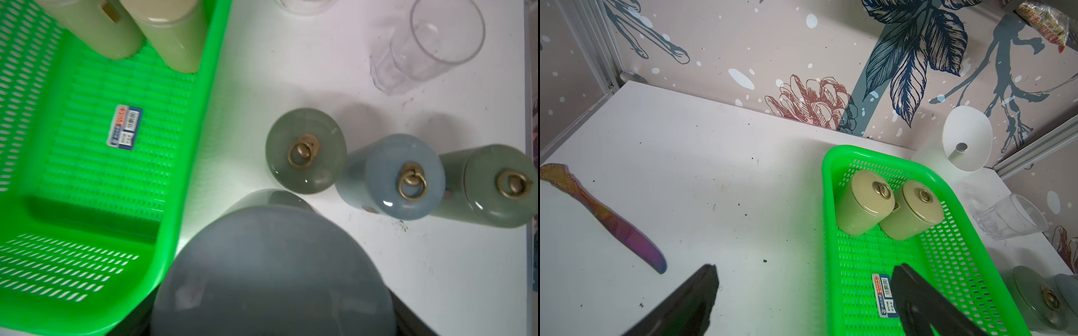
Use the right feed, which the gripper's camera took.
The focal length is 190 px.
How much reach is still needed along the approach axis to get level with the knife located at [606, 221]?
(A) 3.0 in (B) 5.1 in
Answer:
B
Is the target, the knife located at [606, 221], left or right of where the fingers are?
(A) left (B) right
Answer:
A
